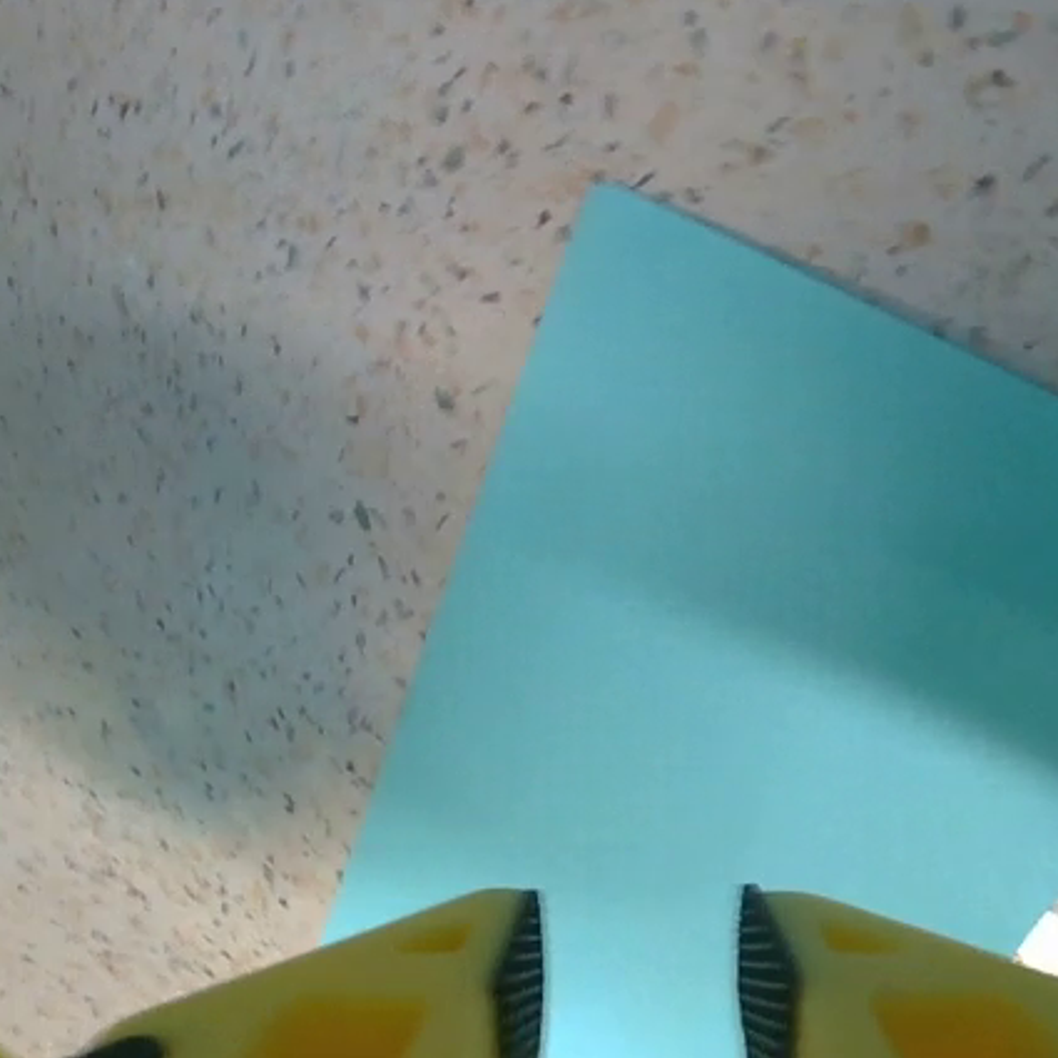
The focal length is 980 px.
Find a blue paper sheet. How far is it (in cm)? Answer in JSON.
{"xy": [820, 608], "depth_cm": 12.5}
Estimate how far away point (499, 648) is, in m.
0.153
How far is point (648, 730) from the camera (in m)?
0.141
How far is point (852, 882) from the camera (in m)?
0.128
